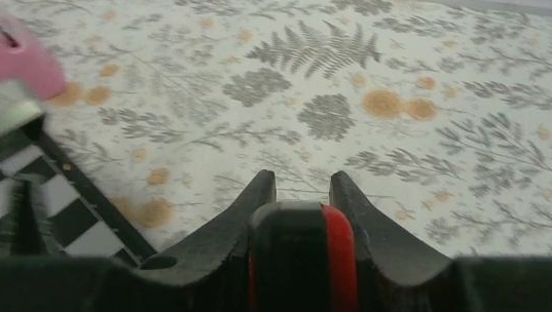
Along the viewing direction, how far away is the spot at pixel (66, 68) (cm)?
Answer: Roughly 54.6cm.
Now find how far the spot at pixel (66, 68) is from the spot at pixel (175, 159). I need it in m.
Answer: 0.210m
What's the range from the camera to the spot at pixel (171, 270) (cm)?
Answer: Depth: 7.1cm.
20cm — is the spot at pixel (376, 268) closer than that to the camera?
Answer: yep
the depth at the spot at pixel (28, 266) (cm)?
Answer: Close to 3.6cm.
